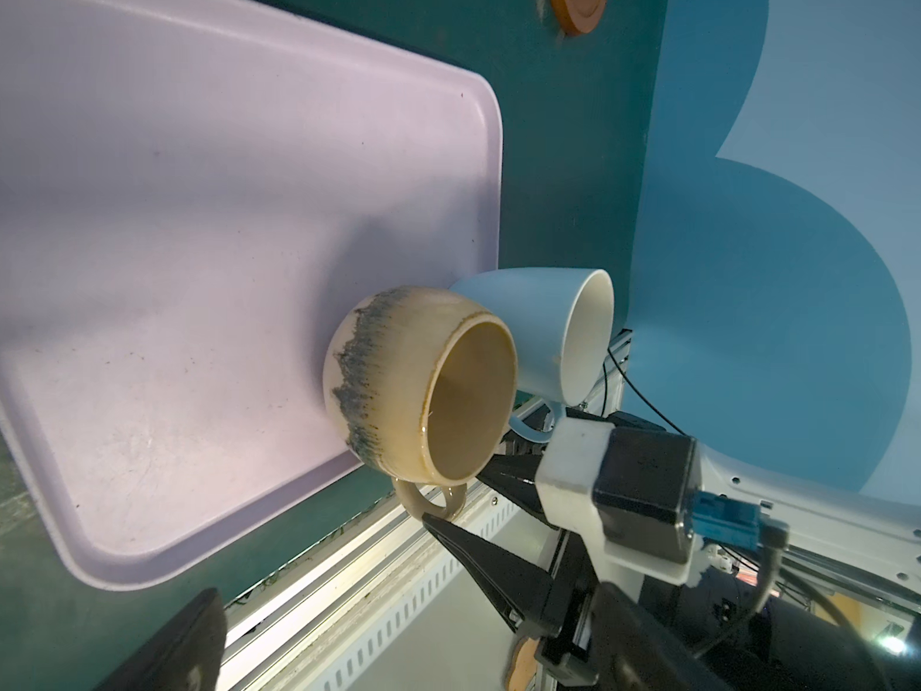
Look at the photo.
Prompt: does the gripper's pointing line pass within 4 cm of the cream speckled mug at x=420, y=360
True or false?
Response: True

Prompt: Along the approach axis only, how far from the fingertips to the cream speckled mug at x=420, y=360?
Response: About 9.7 cm

